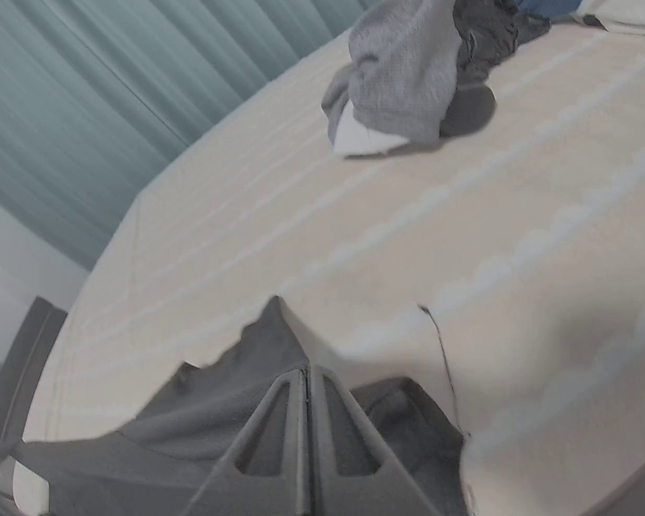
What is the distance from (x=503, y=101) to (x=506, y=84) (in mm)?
34

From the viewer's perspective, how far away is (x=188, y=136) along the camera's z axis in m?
1.301

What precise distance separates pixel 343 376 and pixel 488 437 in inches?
3.48

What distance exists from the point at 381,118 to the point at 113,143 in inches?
67.96

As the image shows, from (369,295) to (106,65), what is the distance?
168.6cm

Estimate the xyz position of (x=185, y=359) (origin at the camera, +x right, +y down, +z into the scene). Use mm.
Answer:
(-139, 107, 251)

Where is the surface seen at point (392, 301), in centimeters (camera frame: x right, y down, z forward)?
(4.6, 2.9, 17.5)

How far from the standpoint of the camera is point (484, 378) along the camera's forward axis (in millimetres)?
122

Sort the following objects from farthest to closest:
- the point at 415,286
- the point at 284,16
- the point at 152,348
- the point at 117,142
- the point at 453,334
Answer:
the point at 117,142
the point at 284,16
the point at 152,348
the point at 415,286
the point at 453,334

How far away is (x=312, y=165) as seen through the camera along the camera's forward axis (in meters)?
0.331

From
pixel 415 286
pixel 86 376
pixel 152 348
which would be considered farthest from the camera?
pixel 86 376

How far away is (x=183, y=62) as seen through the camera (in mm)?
1023

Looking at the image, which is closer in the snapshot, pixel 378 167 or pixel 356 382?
pixel 356 382

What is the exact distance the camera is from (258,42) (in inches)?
40.63

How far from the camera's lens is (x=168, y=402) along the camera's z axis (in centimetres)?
21.0

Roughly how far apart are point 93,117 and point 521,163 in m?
1.863

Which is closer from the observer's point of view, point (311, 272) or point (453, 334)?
point (453, 334)

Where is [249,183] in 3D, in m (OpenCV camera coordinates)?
(-0.117, -0.119, 0.411)

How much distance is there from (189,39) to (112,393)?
1.443 meters

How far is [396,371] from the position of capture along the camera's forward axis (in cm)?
14.9

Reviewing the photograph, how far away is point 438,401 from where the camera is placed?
0.128 meters

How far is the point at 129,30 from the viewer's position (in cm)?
83.4

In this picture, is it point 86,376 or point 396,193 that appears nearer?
point 396,193
